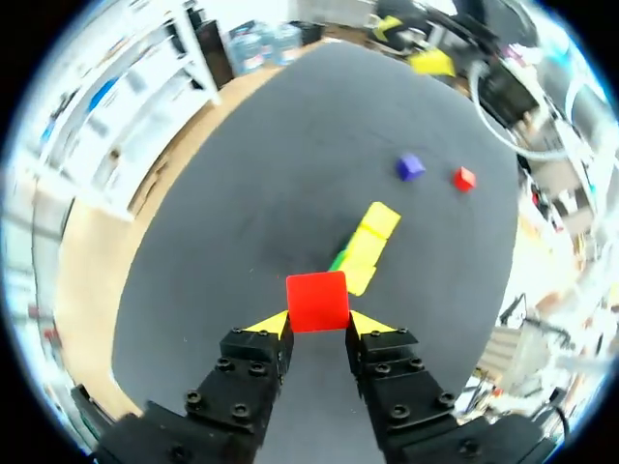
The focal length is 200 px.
(1) Can you estimate how wide the yellow cube near [381, 219] actually is? [centimetres]
Solution: 3.3 cm
(2) Give the depth of the yellow cube near [381, 219] relative to the camera. [centimetres]
Solution: 20.5 cm
(3) Could a parallel gripper set to 2 cm close around the red cube near [316, 295]?
Solution: No
(4) Which of the red cube near [316, 295] and the purple cube near [409, 166] is at the front, depth-wise?
Solution: The red cube
